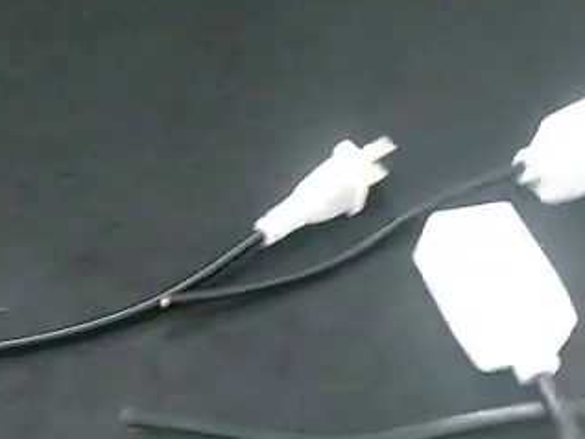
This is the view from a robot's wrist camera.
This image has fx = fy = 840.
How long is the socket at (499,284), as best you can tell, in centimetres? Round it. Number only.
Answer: 6
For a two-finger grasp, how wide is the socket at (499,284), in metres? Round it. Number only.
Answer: 0.03
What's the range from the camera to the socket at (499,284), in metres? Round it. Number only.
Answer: 0.23
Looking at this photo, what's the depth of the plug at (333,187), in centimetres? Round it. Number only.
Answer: 24
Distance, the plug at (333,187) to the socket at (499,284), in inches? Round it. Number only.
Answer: 2
